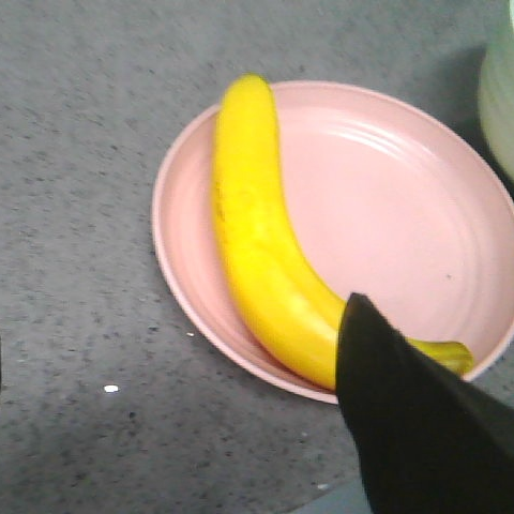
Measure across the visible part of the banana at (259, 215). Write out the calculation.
True size ~ 16.0 cm
Endpoints: (221, 104), (317, 384)
Size in pixels = sqrt((317 - 221)**2 + (384 - 104)**2) = 296 px
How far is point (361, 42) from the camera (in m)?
0.392
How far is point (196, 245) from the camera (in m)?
0.283
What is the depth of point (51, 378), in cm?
25.1
